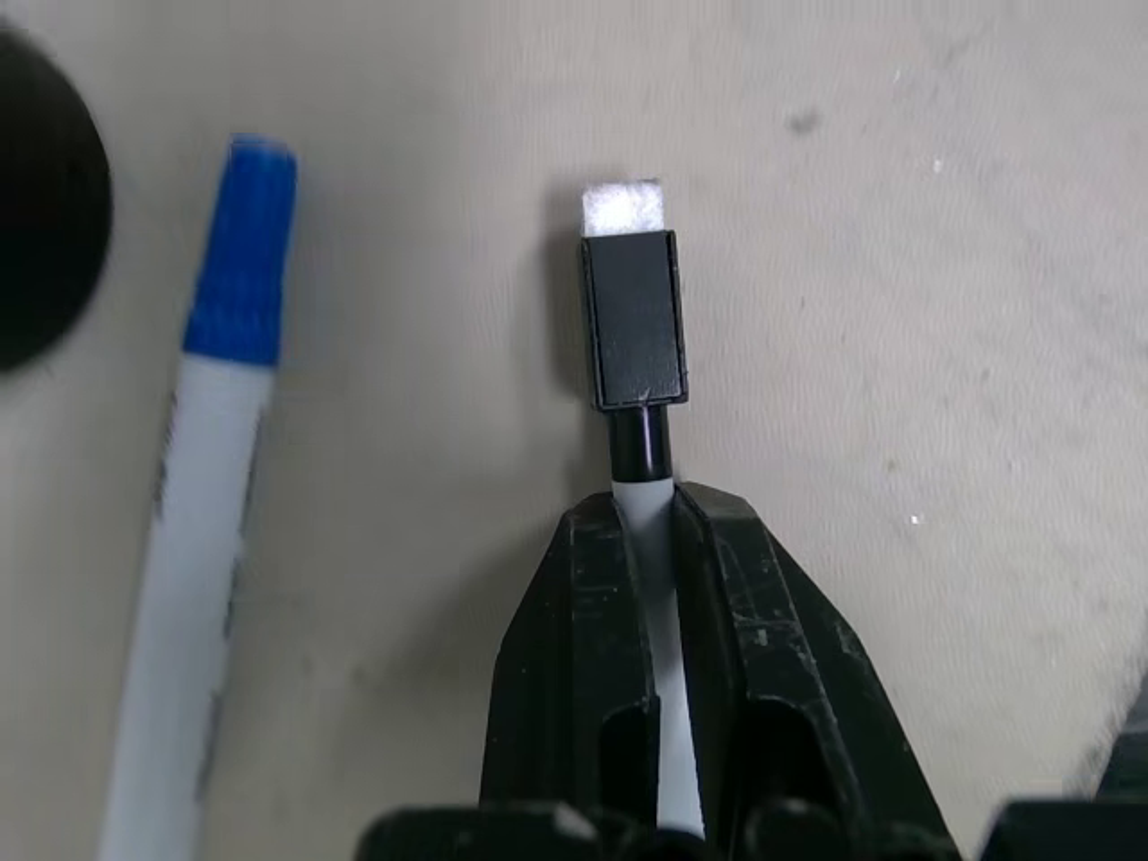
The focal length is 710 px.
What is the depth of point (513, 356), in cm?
11.0
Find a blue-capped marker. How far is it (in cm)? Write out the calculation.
Location: (176, 662)
Edge pixels: (155, 495), (244, 509)
Size in pixels = √((244 - 155)² + (509 - 495)²) = 90 px
Real size ≈ 1.2 cm
Distance from the camera = focal length × real size / size in pixels = 710 × 1.2 / 90 = 9.5 cm
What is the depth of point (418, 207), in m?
0.109
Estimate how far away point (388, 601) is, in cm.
10.9
